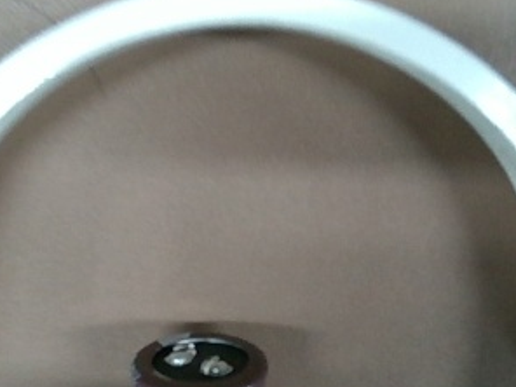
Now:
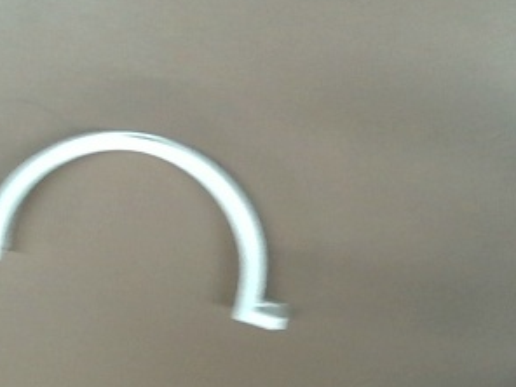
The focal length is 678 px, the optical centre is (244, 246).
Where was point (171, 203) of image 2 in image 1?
[329, 170]
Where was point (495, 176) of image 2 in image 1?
out of view
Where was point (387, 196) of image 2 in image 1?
out of view
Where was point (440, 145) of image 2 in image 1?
out of view
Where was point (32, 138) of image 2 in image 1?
out of view
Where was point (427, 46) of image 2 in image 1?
out of view
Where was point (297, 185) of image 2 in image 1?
out of view
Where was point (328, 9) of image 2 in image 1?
out of view
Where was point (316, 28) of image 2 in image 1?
out of view
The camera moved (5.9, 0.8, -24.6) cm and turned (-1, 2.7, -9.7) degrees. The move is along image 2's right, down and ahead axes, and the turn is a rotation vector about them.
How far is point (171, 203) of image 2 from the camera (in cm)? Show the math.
Match in image 1: (329, 170)
Lens distortion: small
With the camera's turn undone = (329, 170) rotated by (1, -2.7, 9.7) degrees = (310, 171)
Parallax in x = 310 − 171 = 139 px
Pixels from centre = 310 − 244 = 66 px
Depth = (focal length × move right − pixels from centre × move ahead) / parallax = (678 × 5.9 − 66 × (-24.6)) / 139 = (4000.2 − (-1623.6)) / 139 = 5623.8 / 139 = 40.5 cm
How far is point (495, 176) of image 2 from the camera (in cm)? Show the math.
Match in image 1: out of view, so can't triangulate
Depth ≈ 40.0 cm
